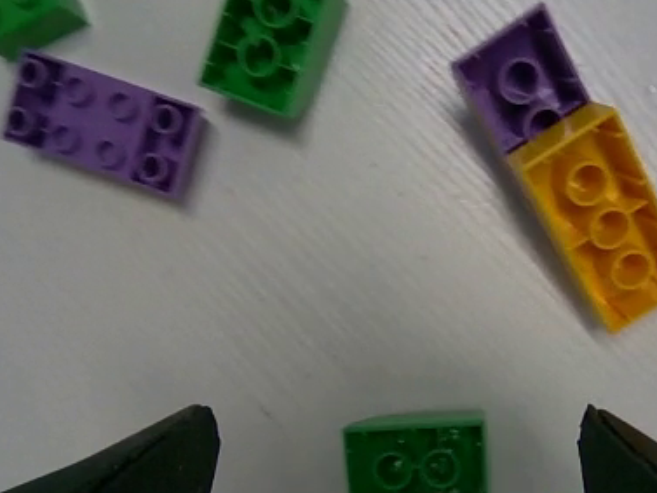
With respect to the fingertips, the purple lego at (86, 119) shows up on the left side of the frame.
direction to move the orange-yellow lego at (582, 173) to reach the purple lego at (86, 119), left or right: left
In this photo, the way the orange-yellow lego at (582, 173) must go, left or right, to reach the green brick at (283, 6) is left.
Which way the orange-yellow lego at (582, 173) moves to reach the green lego at (415, 464), left or right in the image: left.
For the green lego at (415, 464) versus the orange-yellow lego at (582, 173) in the camera frame, the vertical direction is down.
